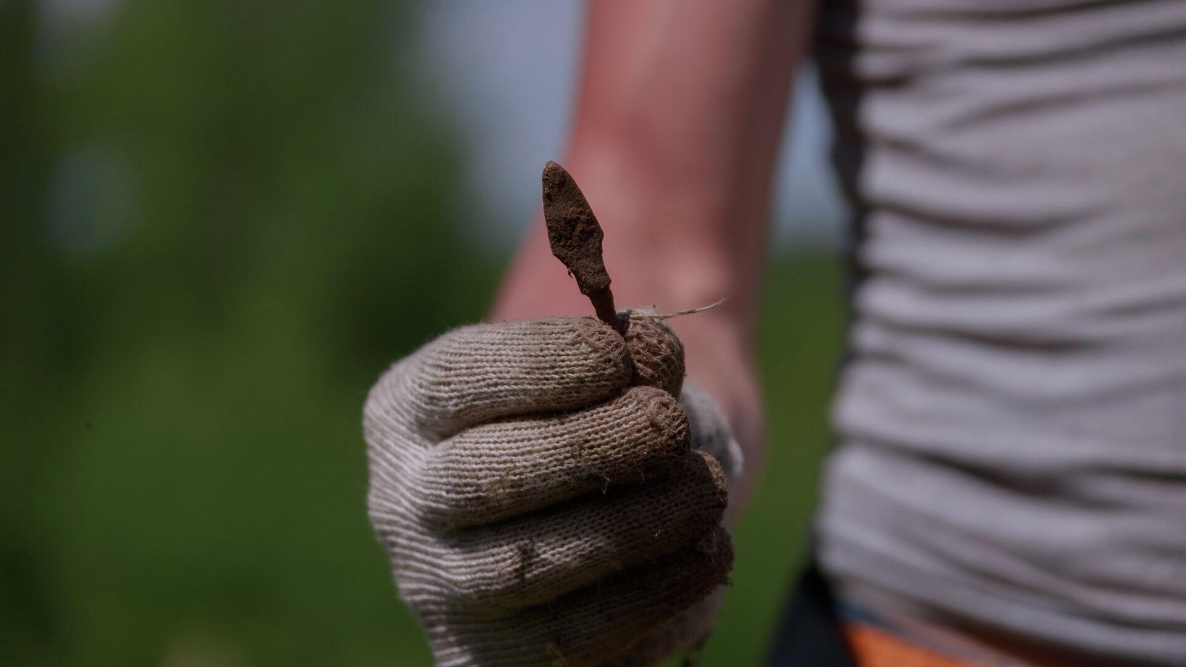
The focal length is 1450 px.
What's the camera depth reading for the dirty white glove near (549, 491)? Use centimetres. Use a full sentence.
From the lens, the dirty white glove near (549, 491) is about 36.7 cm away.
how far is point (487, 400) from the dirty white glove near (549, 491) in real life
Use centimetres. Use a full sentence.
Taking depth into account, the dirty white glove near (549, 491) and point (487, 400) are 2.9 cm apart.
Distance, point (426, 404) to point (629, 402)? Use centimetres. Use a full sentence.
Measured point to point, point (426, 404) and point (629, 402) are 5.8 cm apart.
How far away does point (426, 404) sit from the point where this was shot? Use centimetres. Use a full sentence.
As far as I can tell, point (426, 404) is 38.5 cm from the camera.
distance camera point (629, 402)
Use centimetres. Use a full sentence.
Along the camera's viewing axis, point (629, 402) is 36.3 cm out.
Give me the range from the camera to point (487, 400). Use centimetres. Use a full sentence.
The distance between the lens and point (487, 400) is 37.3 cm.
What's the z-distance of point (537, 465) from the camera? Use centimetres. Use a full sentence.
Measured from the camera, point (537, 465) is 36.4 cm away.
